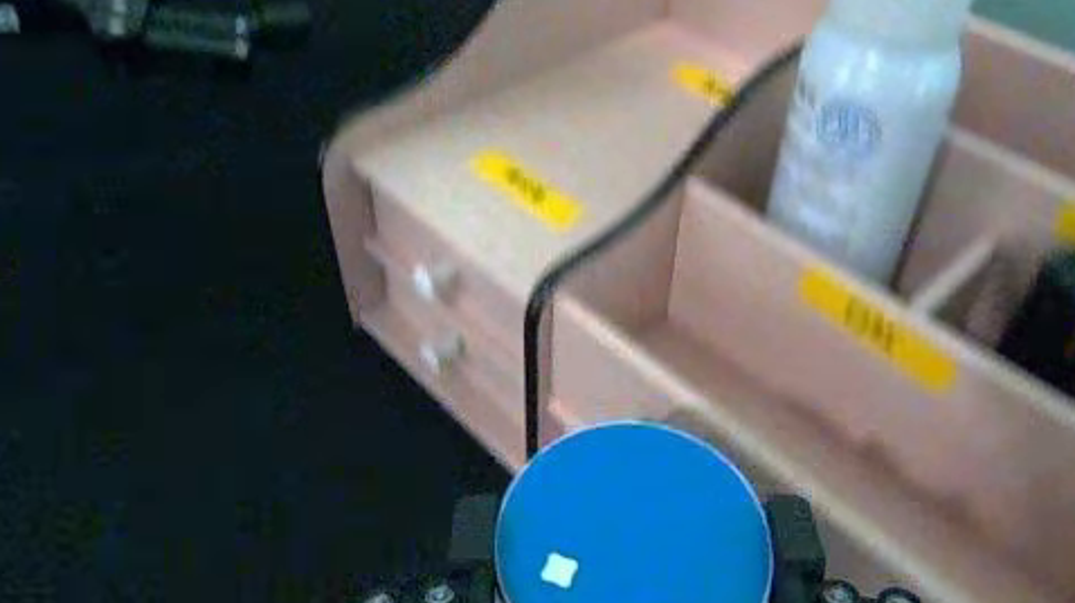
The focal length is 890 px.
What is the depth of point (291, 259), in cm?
40.3
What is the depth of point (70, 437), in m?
0.327
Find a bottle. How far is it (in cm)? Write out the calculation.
Pixel: (878, 79)
Edges: (801, 58), (950, 108)
Span in pixels = sqrt((950 - 801)^2 + (108 - 58)^2) = 157 px
Physical span: about 4.3 cm
Depth = focal length * physical span / span in pixels = 890 * 4.3 / 157 = 24.4 cm
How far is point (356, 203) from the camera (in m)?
0.333
